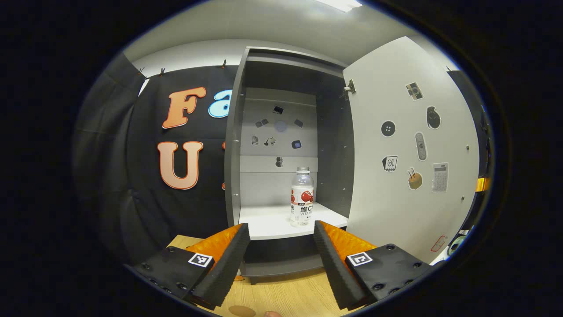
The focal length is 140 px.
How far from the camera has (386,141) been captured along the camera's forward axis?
0.852ft

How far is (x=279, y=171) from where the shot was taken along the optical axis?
0.592 meters

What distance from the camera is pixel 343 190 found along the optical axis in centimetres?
43.3

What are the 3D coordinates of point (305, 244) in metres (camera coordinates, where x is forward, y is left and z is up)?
(0.503, -0.113, -0.416)

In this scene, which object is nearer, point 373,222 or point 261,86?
point 373,222

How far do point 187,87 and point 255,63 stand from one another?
26.28 inches

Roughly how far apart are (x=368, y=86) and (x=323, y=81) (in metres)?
0.230

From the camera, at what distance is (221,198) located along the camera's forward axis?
0.669m

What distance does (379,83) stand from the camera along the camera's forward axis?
249 millimetres

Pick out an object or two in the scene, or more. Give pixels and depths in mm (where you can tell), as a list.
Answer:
- bottle [301, 196]: 353 mm
- cabinet shelf [268, 224]: 380 mm
- cabinet door [409, 145]

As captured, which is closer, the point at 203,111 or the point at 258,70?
the point at 258,70

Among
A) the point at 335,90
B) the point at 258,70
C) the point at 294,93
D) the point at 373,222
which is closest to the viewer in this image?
the point at 373,222

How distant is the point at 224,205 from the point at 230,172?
511 mm

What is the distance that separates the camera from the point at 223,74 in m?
0.739

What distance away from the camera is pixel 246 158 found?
565 millimetres

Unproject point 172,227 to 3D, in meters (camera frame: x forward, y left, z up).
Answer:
(0.601, 0.691, -0.489)

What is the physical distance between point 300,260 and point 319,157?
0.498m

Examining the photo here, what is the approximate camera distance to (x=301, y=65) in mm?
368
